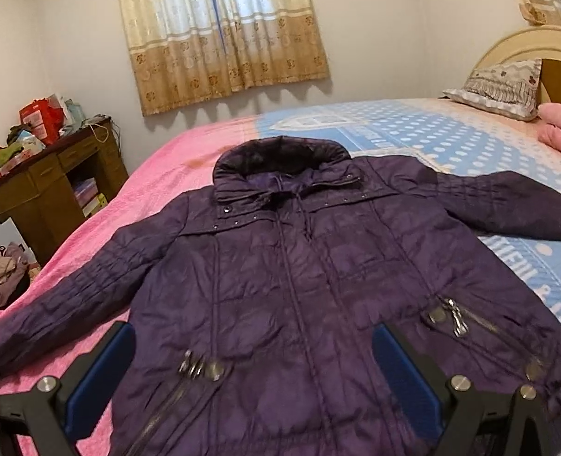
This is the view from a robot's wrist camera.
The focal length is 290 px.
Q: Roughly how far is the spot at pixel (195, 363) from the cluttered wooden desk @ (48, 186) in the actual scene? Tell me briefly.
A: Looks like 153.8 cm.
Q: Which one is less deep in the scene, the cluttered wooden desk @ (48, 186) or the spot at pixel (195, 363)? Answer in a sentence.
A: The spot at pixel (195, 363) is in front.
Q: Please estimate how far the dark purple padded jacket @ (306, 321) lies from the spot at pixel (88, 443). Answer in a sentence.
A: The distance is about 21.9 cm.
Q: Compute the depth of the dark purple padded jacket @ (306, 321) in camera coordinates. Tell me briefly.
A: 21.8 cm, roughly.
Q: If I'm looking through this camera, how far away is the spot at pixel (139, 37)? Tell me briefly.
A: 154.8 cm, roughly.
